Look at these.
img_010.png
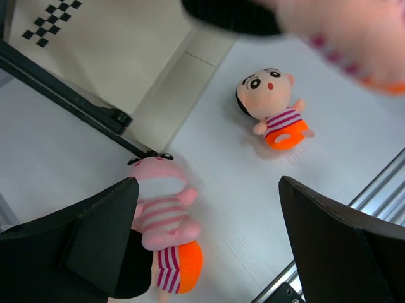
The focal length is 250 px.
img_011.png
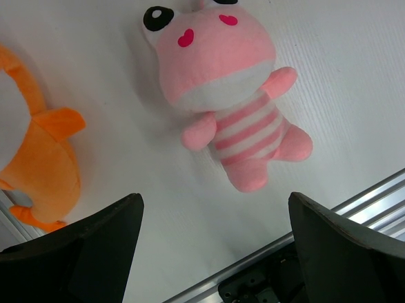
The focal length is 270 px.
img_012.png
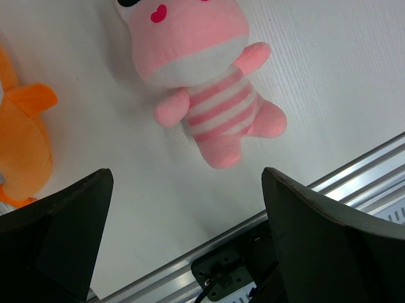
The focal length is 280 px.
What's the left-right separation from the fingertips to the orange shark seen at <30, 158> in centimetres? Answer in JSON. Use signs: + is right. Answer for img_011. {"right_cm": -16.2}
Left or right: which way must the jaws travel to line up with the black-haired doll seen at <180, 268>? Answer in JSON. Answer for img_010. {"answer": "left"}
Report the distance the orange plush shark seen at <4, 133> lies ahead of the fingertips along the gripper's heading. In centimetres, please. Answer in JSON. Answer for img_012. {"answer_cm": 7.6}
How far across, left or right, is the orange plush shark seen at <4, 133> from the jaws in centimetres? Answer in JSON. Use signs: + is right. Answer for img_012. {"right_cm": -16.0}
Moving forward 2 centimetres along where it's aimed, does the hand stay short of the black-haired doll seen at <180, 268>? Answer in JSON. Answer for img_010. {"answer": true}
